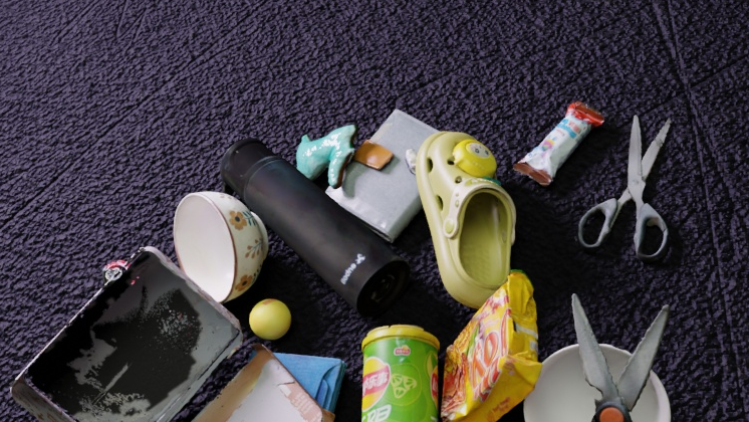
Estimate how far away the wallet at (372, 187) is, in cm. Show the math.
Edges: (434, 127), (359, 217)
Real size across the line of sight ≈ 12.3 cm
Apparent size = √((434 - 359)² + (217 - 127)²) = 117 px
Focal length ≈ 920 px
Distance from the camera = focal length · real size / apparent size = 920 · 12.3 / 117 = 96.7 cm
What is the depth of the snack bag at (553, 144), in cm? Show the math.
Edges: (589, 107), (529, 177)
Real size across the line of sight ≈ 9.5 cm
Apparent size = √((589 - 529)² + (177 - 107)²) = 92 px
Distance from the camera = focal length · real size / apparent size = 920 · 9.5 / 92 = 95.0 cm
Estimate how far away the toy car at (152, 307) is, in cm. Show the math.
Edges: (90, 325), (201, 325)
Real size across the line of sight ≈ 11.3 cm
Apparent size = 201 - 90 = 111 px
Distance from the camera = focal length · real size / apparent size = 920 · 11.3 / 111 = 93.7 cm
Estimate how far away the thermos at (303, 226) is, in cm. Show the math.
Edges: (228, 148), (397, 299)
Real size across the line of sight ≈ 23.2 cm
Apparent size = √((397 - 228)² + (299 - 148)²) = 227 px
Distance from the camera = focal length · real size / apparent size = 920 · 23.2 / 227 = 94.0 cm
